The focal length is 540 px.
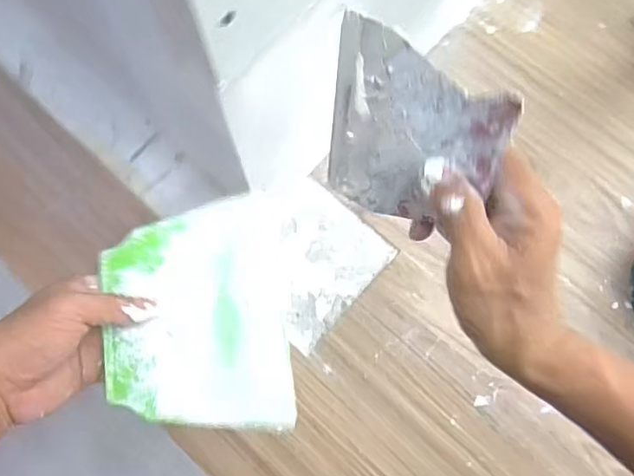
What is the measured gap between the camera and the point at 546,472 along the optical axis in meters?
0.53

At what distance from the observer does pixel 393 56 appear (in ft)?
0.93

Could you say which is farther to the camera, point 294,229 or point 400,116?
point 294,229

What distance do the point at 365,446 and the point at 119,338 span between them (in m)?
0.28

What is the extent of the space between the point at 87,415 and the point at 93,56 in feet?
1.39

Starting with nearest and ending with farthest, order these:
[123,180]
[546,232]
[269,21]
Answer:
[546,232], [269,21], [123,180]

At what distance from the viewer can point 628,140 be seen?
62.2cm

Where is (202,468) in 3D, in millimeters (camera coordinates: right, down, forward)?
(-114, 229, 533)

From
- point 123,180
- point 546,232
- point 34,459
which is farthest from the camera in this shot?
point 123,180

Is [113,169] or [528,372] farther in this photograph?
[113,169]

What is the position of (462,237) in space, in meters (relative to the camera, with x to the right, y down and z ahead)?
(0.076, 0.000, 0.283)

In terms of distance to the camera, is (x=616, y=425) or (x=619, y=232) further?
(x=619, y=232)

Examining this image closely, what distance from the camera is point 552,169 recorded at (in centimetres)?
61.2

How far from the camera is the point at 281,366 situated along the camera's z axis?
39.4 cm

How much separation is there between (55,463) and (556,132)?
64.9 centimetres

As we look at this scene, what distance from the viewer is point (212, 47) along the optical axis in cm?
27.5

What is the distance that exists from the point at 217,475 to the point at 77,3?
0.59 meters

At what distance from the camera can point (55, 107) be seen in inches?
25.08

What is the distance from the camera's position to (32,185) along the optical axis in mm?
613

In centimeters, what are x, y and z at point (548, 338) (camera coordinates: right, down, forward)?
(12.4, 5.4, 29.1)

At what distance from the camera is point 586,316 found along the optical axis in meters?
0.57

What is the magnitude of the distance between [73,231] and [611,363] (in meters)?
0.54

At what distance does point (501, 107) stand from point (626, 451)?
190 millimetres
